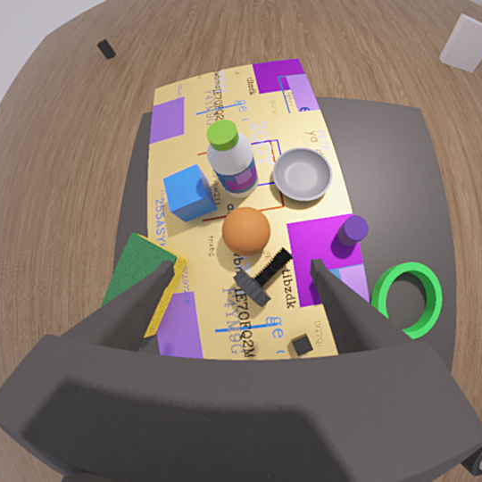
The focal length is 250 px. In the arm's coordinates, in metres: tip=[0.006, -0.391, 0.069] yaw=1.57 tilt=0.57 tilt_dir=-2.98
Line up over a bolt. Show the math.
Bolt: at (262, 278)
Where the gripper would land: (259, 277)
Offset right in the image ≈ 0.004 m
Offset up in the image ≈ 0.000 m
Image right, in the arm's axes = (cos(yaw), sin(yaw)) = (cos(1.57), sin(1.57)) = (0.001, 1.000)
Image up, in the arm's axes = (-sin(yaw), cos(yaw)) = (-1.000, 0.001)
Move = offset right × image right + offset up × image up = 0.004 × (0.001, 1.000) + 0.000 × (-1.000, 0.001) = (0.000, 0.004) m
Goal = tip + move = (0.006, -0.391) + (0.000, 0.004) = (0.006, -0.387) m
Length of the move = √(0.000² + 0.004²) = 0.004 m
Lined up before the move (within 0.02 m)? 0.004 < 0.02, so yes
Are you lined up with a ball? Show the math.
Ball: at (245, 231)
Where the gripper would land: (259, 277)
Offset right in the image ≈ -0.011 m
Offset up in the image ≈ 0.046 m
Image right, in the arm's axes = (cos(yaw), sin(yaw)) = (cos(1.57), sin(1.57)) = (0.001, 1.000)
Image up, in the arm's axes = (-sin(yaw), cos(yaw)) = (-1.000, 0.001)
Move = offset right × image right + offset up × image up = -0.011 × (0.001, 1.000) + 0.046 × (-1.000, 0.001) = (-0.046, -0.011) m
Goal = tip + move = (0.006, -0.391) + (-0.046, -0.011) = (-0.040, -0.402) m
Length of the move = √((-0.046)² + (-0.011)²) = 0.047 m
Lined up (within 0.02 m)? 0.047 ≥ 0.02, so no
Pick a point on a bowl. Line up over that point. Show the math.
Bowl: at (303, 173)
Where the gripper would land: (259, 277)
Offset right in the image ≈ 0.058 m
Offset up in the image ≈ 0.136 m
Image right, in the arm's axes = (cos(yaw), sin(yaw)) = (cos(1.57), sin(1.57)) = (0.001, 1.000)
Image up, in the arm's axes = (-sin(yaw), cos(yaw)) = (-1.000, 0.001)
Move = offset right × image right + offset up × image up = 0.058 × (0.001, 1.000) + 0.136 × (-1.000, 0.001) = (-0.136, 0.058) m
Goal = tip + move = (0.006, -0.391) + (-0.136, 0.058) = (-0.130, -0.333) m
Length of the move = √((-0.136)² + 0.058²) = 0.148 m
Lined up before the move (within 0.02 m)? 0.148 ≥ 0.02, so no
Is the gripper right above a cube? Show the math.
Cube: at (302, 344)
Where the gripper would land: (259, 277)
Offset right in the image ≈ 0.047 m
Offset up in the image ≈ -0.079 m
Image right, in the arm's axes = (cos(yaw), sin(yaw)) = (cos(1.57), sin(1.57)) = (0.001, 1.000)
Image up, in the arm's axes = (-sin(yaw), cos(yaw)) = (-1.000, 0.001)
Move = offset right × image right + offset up × image up = 0.047 × (0.001, 1.000) + (-0.079) × (-1.000, 0.001) = (0.079, 0.047) m
Goal = tip + move = (0.006, -0.391) + (0.079, 0.047) = (0.085, -0.344) m
Length of the move = √(0.079² + 0.047²) = 0.092 m
Lined up (within 0.02 m)? 0.092 ≥ 0.02, so no
